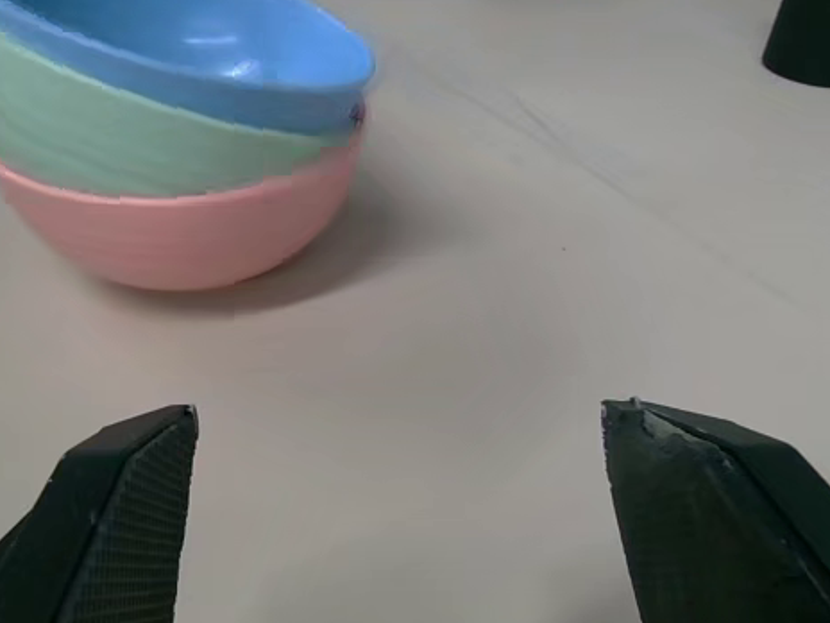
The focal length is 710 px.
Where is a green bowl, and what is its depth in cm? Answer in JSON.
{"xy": [99, 124], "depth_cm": 18.5}
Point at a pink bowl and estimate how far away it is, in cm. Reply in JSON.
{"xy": [172, 222], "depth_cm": 20.2}
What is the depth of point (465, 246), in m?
0.29
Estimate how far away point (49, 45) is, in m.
0.18
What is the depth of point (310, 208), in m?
0.23
